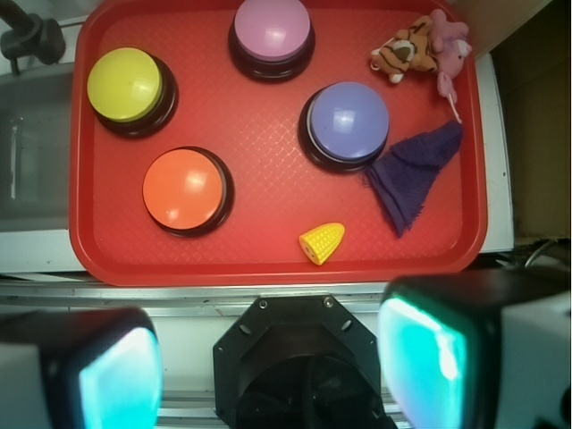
<question>I want to know how far the yellow button at column 125, row 85 is from the red tray at column 268, row 259.</question>
<answer>0.204 meters</answer>
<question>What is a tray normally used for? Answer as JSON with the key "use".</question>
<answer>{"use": "carrying or holding items"}</answer>
<question>What distance is the red tray at column 268, row 259 from the camera at?</question>
<answer>0.281 meters</answer>
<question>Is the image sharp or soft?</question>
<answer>Slightly soft</answer>
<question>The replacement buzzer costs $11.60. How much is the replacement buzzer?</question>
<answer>$11.60</answer>
<question>Is it the case that the spot at pixel column 320, row 329 is closer to the camera than the spot at pixel column 259, row 237?</question>
<answer>yes</answer>
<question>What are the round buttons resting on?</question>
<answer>A red tray</answer>
